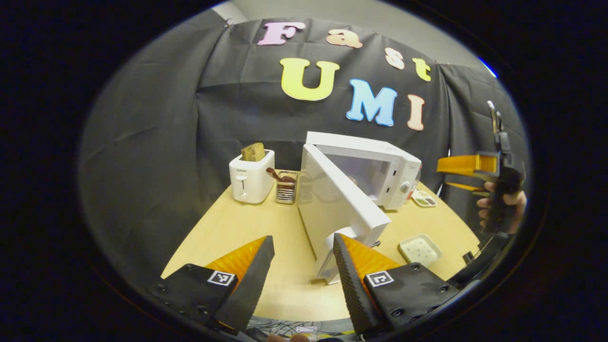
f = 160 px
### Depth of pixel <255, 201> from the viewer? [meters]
0.568 m.

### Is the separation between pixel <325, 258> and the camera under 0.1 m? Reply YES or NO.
NO.

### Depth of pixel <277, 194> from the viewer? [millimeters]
602 mm.

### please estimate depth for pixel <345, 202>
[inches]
8.9 in.

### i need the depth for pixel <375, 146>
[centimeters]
59.4 cm.

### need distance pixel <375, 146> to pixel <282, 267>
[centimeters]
61.2 cm.

